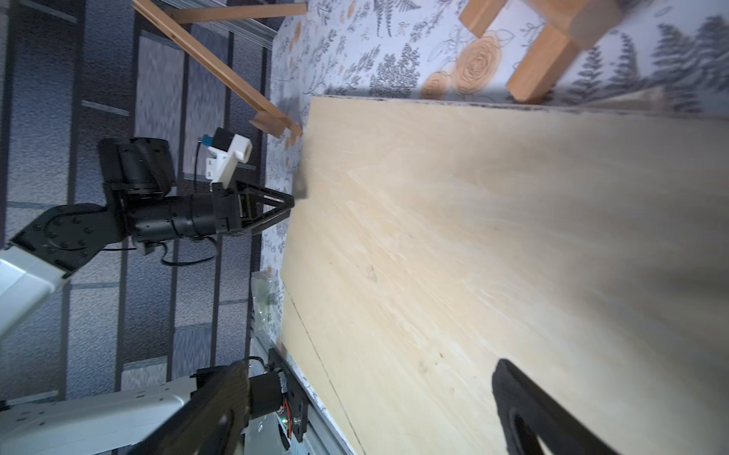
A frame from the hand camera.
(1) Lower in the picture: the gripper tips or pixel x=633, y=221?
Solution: the gripper tips
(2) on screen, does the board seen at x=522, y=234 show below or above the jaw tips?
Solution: above
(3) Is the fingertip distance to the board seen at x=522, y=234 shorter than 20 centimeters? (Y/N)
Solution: Y
